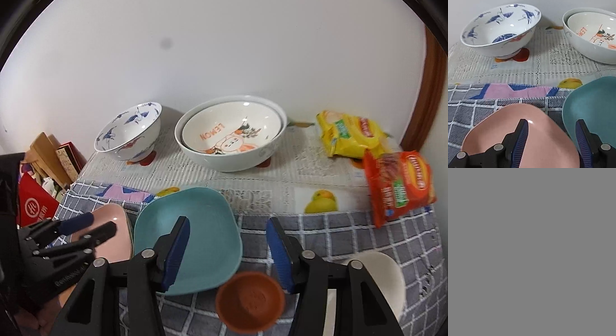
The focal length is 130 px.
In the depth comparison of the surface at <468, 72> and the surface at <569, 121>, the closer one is the surface at <569, 121>.
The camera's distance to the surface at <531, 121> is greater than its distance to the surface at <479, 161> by 4.5 inches.
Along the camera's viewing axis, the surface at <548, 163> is 5.8 inches out.
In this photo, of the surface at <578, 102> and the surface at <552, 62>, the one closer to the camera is the surface at <578, 102>.
